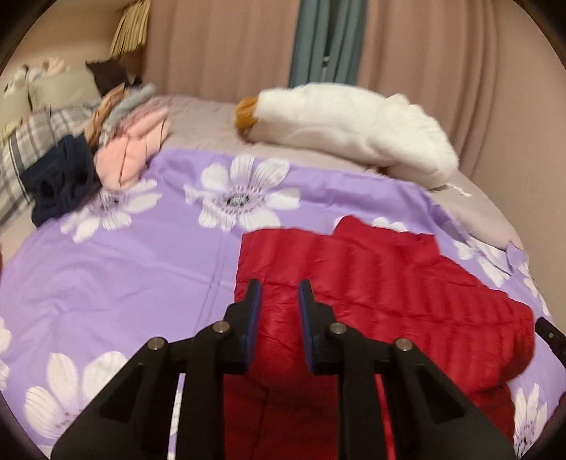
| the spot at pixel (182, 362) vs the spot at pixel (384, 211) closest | the spot at pixel (182, 362) |
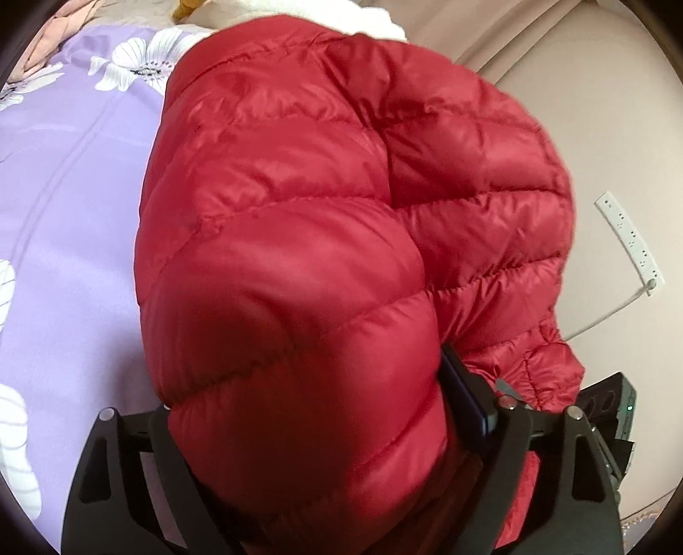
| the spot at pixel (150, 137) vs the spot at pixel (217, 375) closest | the spot at pixel (217, 375) |
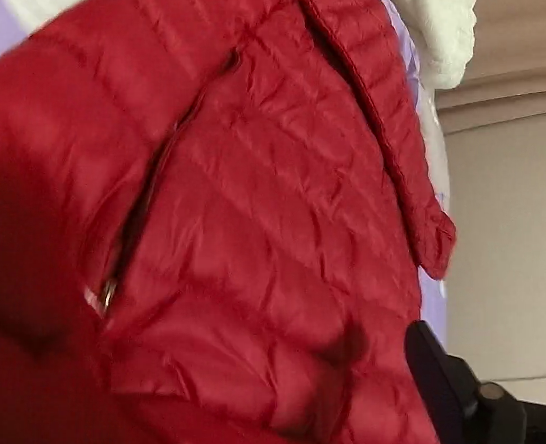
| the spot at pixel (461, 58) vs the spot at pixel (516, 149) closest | the spot at pixel (461, 58) |
